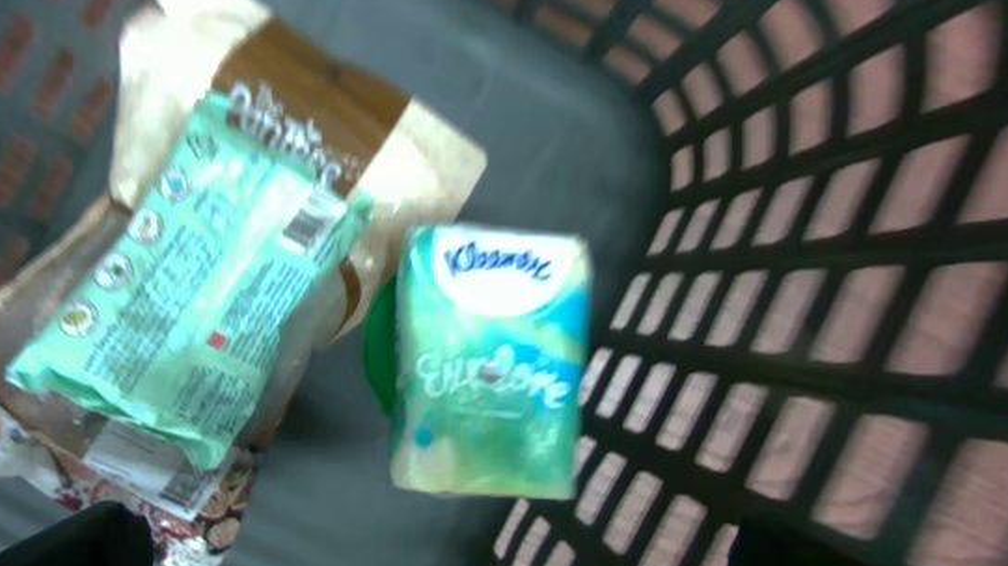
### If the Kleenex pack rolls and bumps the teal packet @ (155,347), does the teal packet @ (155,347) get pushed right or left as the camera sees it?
left

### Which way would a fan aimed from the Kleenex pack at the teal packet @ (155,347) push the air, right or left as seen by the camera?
left

